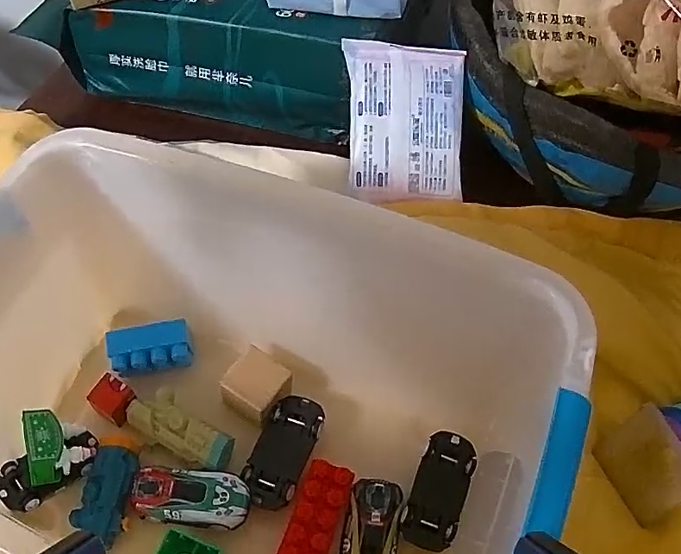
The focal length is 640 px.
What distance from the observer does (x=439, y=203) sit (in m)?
0.433

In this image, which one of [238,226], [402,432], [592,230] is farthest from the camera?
[592,230]

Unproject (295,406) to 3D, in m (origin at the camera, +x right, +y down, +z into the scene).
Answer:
(-0.025, 0.070, 0.346)

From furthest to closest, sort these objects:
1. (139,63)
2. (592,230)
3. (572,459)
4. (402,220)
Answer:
(139,63), (592,230), (402,220), (572,459)

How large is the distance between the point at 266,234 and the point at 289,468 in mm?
124

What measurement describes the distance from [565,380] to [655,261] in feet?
0.807

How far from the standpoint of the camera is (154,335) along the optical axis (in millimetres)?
359

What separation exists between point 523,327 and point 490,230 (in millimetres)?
160

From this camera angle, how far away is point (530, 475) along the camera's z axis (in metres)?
0.211

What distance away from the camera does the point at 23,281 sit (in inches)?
11.87

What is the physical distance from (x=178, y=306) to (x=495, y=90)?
25.0 centimetres

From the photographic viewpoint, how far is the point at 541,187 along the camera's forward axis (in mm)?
433

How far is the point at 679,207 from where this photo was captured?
15.24 inches

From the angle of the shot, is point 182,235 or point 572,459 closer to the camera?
point 572,459

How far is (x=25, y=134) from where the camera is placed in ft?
1.516

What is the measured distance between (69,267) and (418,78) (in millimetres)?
257

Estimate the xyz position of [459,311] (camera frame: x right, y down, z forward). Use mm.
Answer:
(53, 14, 284)

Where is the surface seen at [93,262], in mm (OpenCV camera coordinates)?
(-139, -11, 347)

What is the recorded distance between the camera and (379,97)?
42.8 cm

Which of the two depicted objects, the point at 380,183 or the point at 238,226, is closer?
the point at 238,226

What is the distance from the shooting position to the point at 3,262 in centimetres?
28.3

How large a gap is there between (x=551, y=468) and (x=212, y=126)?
1.329 ft

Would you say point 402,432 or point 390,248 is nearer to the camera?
point 390,248
